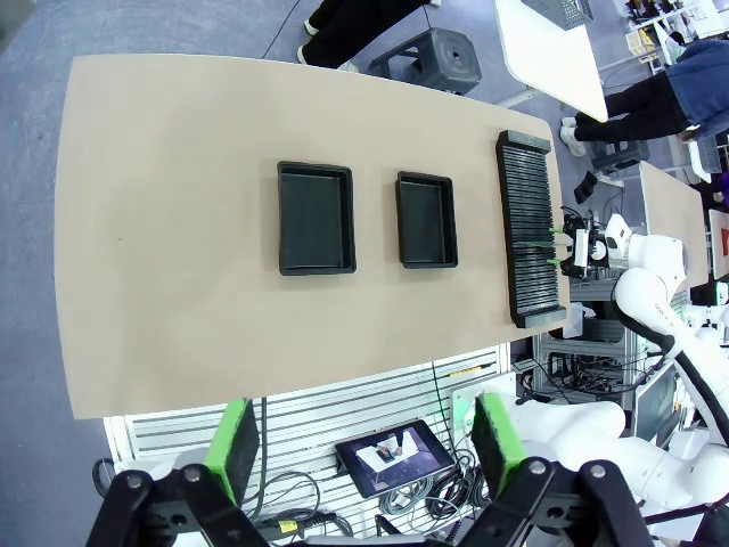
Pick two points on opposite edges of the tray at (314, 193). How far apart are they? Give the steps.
True size ≈ 12.8 cm
Opposite edges: (281, 218), (353, 218)
Size in pixels = 353 - 281 = 72 px
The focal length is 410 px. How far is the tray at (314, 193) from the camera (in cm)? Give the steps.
Distance from the camera = focal length * true size / size in pixels = 410 * 12.8 / 72 = 72.9 cm
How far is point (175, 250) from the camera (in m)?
0.597
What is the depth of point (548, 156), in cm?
104.8
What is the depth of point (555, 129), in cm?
257.6
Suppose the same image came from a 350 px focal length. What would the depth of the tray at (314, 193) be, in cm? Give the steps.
Distance from the camera = focal length * true size / size in pixels = 350 * 12.8 / 72 = 62.2 cm
